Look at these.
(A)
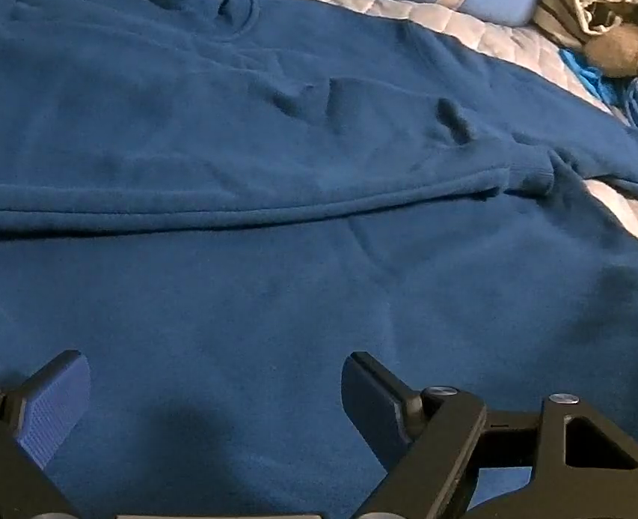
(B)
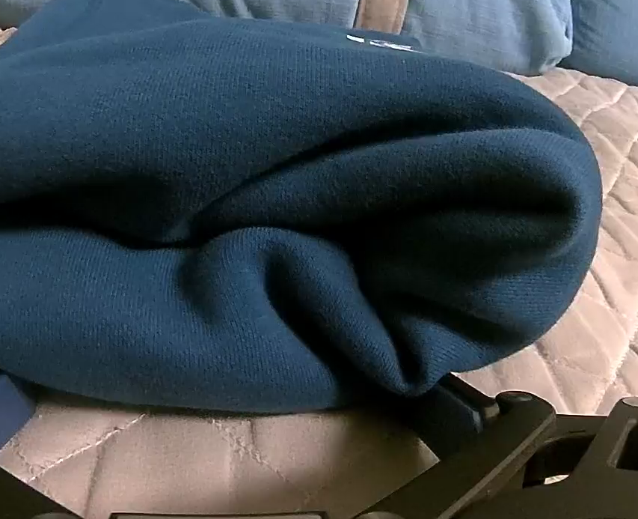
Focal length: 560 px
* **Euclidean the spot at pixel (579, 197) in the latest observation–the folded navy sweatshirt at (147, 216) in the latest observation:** 8.3 centimeters
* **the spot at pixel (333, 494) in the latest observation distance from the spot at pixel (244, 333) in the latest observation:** 4.3 centimeters
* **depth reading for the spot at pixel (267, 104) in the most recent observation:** 9.4 centimeters
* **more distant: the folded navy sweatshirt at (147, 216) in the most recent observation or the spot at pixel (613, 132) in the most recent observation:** The spot at pixel (613, 132) in the most recent observation
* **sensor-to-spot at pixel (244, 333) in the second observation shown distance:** 11.0 centimeters
